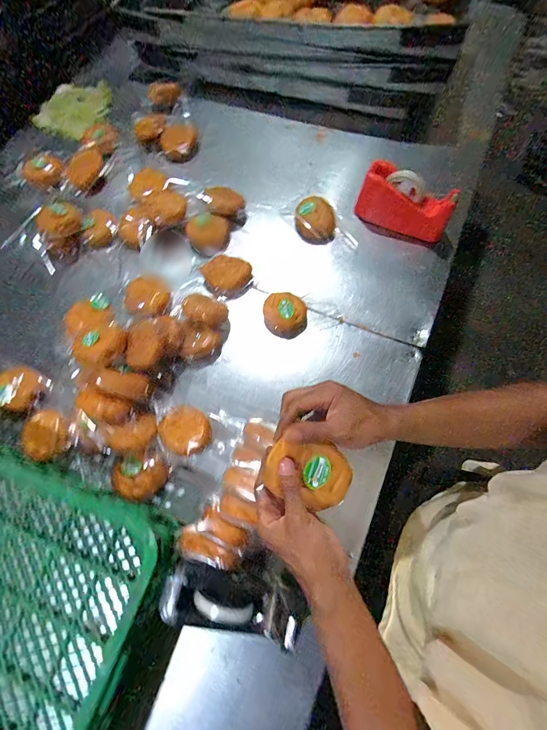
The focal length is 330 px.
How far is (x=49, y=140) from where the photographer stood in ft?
2.92

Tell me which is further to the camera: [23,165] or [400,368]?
[23,165]

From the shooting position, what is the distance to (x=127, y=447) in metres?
0.59

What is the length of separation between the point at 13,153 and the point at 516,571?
1251 mm

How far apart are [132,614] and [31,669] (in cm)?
17.1

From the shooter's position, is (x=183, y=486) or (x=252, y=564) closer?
(x=252, y=564)

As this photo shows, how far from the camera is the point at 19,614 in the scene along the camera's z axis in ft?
1.83

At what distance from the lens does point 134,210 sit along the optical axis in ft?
2.59

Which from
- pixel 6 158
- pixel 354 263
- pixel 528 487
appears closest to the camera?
pixel 528 487

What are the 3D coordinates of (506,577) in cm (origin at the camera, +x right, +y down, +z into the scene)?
(19.7, 18.0, 28.2)

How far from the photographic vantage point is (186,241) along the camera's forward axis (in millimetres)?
780

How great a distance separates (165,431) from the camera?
2.006ft

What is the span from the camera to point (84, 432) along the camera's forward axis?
0.58 meters

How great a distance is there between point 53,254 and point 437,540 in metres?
0.92

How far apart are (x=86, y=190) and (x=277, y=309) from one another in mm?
627

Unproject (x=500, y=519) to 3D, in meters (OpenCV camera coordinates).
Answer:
(0.222, 0.151, 0.327)

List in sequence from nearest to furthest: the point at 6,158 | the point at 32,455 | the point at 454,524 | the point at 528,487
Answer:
the point at 528,487, the point at 454,524, the point at 32,455, the point at 6,158

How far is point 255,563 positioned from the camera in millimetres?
491

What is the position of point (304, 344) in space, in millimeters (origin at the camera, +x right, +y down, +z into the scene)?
(65, -44, 707)

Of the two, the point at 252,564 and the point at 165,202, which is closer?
the point at 252,564

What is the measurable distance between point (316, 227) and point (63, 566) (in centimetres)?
83.4

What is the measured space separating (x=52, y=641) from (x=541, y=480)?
2.400 feet

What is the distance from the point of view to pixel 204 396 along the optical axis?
0.65m
